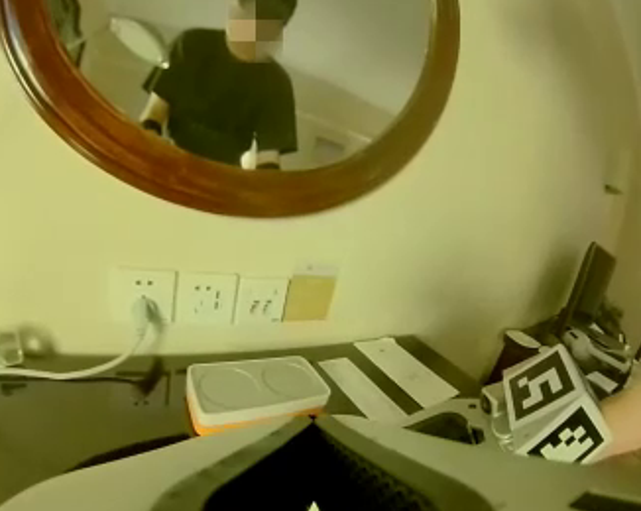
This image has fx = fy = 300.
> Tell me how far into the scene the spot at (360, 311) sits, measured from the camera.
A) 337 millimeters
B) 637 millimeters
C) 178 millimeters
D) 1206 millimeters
B)
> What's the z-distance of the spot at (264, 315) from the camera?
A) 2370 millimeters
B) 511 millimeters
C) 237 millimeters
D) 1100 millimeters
B)
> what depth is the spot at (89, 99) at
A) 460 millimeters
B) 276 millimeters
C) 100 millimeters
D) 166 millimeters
B)
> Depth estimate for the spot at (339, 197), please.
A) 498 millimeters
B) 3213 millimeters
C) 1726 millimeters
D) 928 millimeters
A)
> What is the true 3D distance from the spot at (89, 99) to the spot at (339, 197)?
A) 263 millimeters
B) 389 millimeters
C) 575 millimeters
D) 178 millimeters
B)
